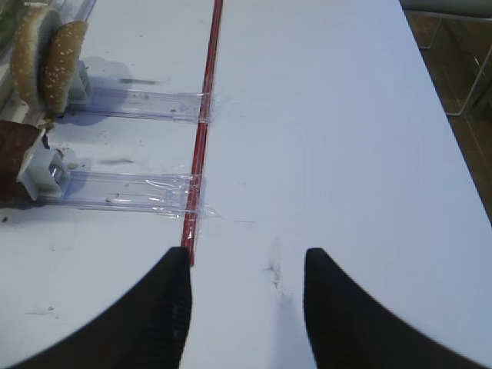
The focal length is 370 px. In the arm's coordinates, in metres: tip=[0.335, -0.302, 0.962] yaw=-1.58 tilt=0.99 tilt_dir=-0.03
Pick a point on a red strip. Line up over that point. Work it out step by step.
Red strip: at (204, 131)
Going straight down, the gripper lands at: (235, 363)
Error right in the image: about -0.036 m
Error up in the image: about 0.210 m
Image right, in the arm's axes = (cos(yaw), sin(yaw)) = (cos(-1.58), sin(-1.58)) = (-0.009, -1.000)
Image up, in the arm's axes = (-sin(yaw), cos(yaw)) = (1.000, -0.009)
Move = error right * image right + error up * image up = -0.036 * (-0.009, -1.000) + 0.210 * (1.000, -0.009) = (0.210, 0.034) m
Goal = tip + move = (0.335, -0.302) + (0.210, 0.034) = (0.545, -0.268) m
Length of the move = sqrt(0.210^2 + 0.034^2) = 0.213 m
Already lined up (within 0.02 m)? 0.213 >= 0.02, so no
